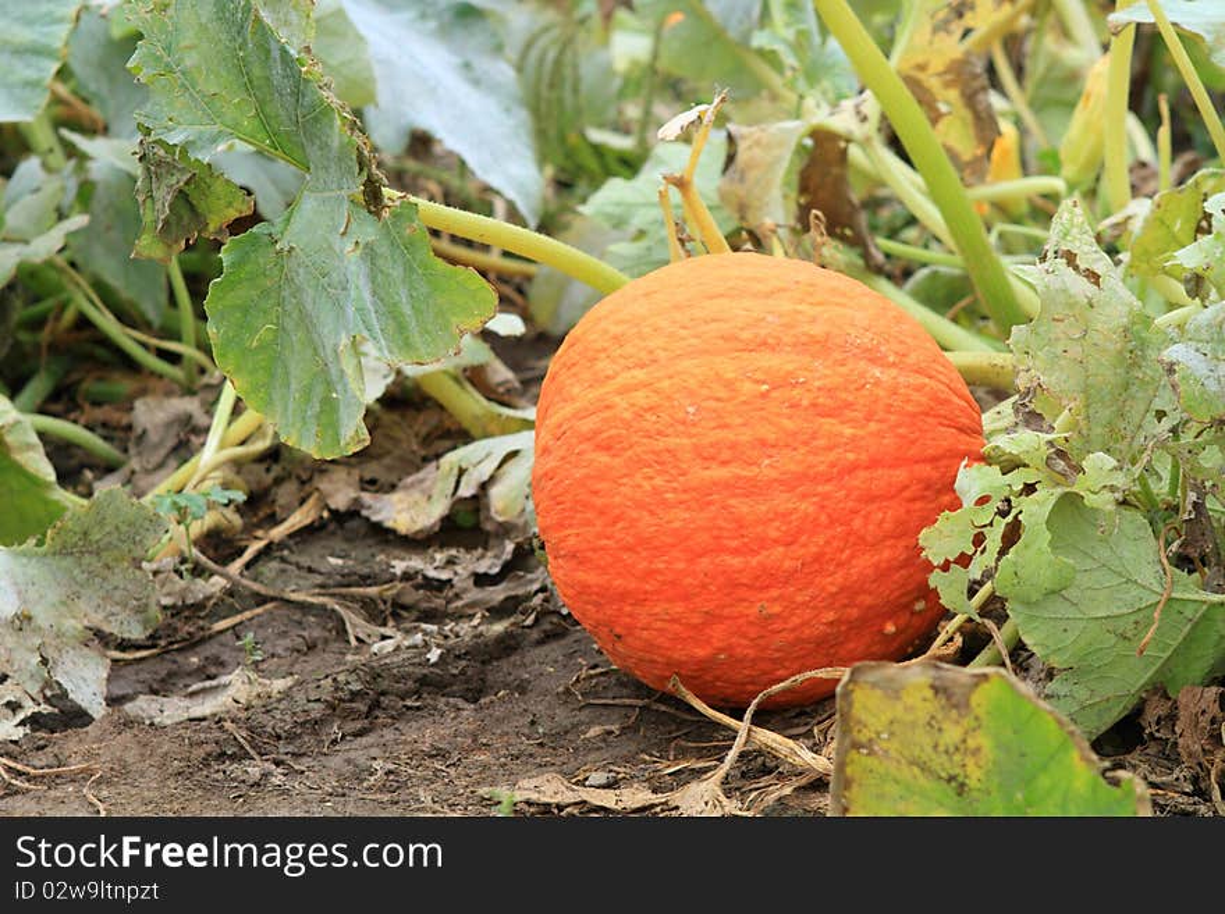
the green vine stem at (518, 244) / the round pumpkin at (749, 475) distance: 0.21 m.
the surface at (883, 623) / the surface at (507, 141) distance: 0.59 m.
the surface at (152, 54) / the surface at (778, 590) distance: 0.43 m.
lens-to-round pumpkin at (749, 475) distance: 1.26 m.
